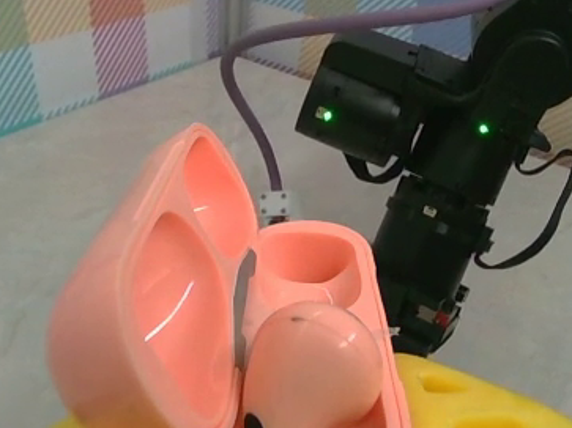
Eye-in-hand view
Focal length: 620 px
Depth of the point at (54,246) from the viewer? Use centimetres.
Roughly 52.4cm from the viewpoint.

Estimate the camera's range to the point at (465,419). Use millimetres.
Its depth is about 70mm.

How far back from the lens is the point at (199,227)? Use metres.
0.080m from the camera.

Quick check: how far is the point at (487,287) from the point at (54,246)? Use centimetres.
About 36.2cm apart.

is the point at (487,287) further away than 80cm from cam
No

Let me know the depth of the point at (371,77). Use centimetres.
Roughly 33.0cm from the viewpoint.

